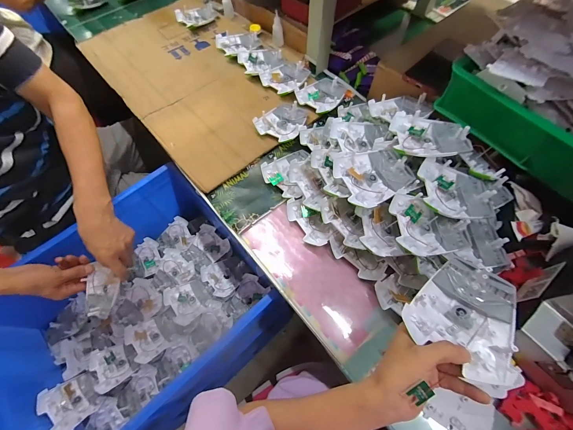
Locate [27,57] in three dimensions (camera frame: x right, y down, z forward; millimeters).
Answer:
(-463, -282, 476)

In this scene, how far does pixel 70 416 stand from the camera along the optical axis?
540 mm

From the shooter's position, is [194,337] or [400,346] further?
[194,337]

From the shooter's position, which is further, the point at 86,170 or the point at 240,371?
the point at 240,371

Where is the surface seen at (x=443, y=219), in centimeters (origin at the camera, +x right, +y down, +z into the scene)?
(22.8, 0.7, 38.7)

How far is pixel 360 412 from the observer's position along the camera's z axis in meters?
0.260

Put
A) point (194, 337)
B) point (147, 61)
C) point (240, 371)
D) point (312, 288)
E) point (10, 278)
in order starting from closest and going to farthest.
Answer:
point (312, 288), point (10, 278), point (194, 337), point (147, 61), point (240, 371)

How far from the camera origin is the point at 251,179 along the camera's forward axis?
532 mm

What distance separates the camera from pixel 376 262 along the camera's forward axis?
0.431m

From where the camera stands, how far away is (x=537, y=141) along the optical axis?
0.384 metres

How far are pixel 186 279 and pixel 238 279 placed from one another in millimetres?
131

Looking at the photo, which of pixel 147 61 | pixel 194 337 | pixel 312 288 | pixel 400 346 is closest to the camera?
pixel 400 346

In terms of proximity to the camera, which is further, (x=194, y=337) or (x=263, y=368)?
(x=263, y=368)

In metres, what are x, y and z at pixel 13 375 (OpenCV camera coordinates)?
(-0.561, 0.329, 0.547)

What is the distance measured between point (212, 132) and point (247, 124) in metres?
0.081

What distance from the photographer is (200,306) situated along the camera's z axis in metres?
0.651

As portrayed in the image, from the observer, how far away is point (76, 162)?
1.675ft

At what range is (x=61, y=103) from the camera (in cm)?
50.3

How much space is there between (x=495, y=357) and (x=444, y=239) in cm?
15.7

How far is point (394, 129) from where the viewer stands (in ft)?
1.419

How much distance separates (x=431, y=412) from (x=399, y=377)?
0.557 ft

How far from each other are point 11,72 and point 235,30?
0.510 metres

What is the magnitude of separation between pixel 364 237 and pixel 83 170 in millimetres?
531
